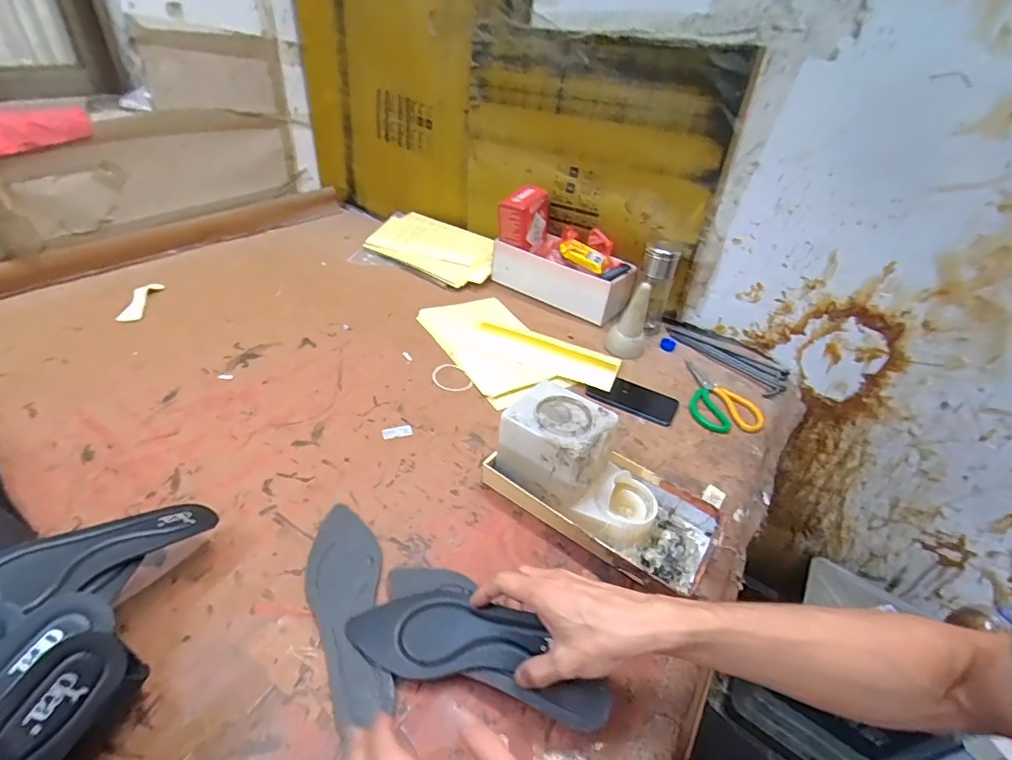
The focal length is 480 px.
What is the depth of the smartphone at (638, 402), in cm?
80.4
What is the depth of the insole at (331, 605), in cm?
48.7
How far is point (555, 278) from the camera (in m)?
0.974
